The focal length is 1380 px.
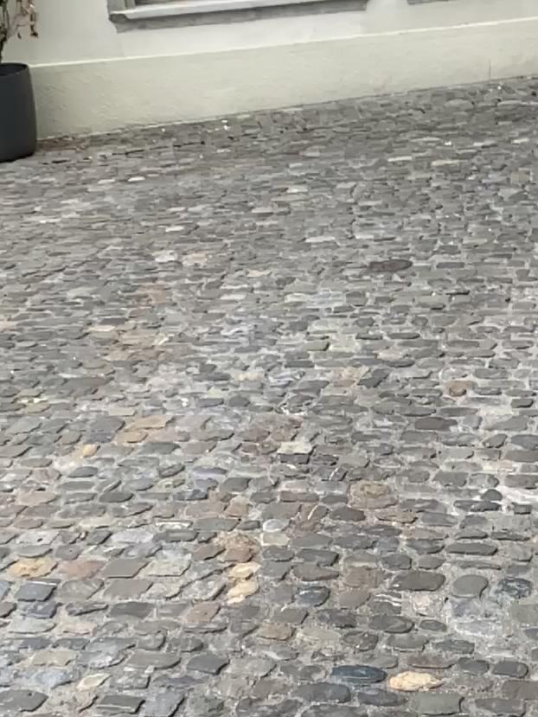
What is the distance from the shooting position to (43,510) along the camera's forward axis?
3.79m

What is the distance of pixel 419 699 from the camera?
271cm

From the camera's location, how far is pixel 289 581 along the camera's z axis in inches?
127

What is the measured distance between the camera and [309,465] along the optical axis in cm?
383

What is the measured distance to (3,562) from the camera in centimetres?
352

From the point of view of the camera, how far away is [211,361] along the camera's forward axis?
4.70 metres

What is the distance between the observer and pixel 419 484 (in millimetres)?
3645

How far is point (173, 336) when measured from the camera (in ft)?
16.5
